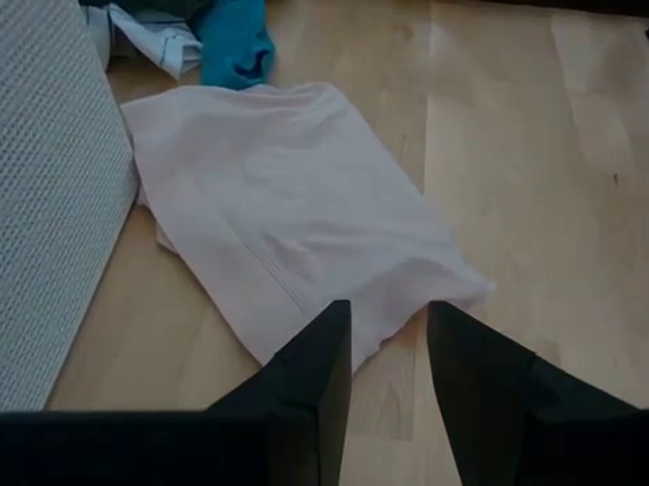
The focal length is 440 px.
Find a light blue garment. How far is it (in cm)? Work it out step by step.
Pixel: (230, 31)
Edge pixels: (201, 48), (270, 39)
Size in pixels = √((270 - 201)² + (48 - 39)²) = 70 px
Actual size ≈ 6.4 cm
Depth = focal length · actual size / size in pixels = 440 · 6.4 / 70 = 40.2 cm
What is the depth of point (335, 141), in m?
0.348
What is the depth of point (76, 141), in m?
0.231
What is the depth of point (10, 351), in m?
0.199
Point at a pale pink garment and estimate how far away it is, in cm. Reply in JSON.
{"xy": [302, 227], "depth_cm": 27.8}
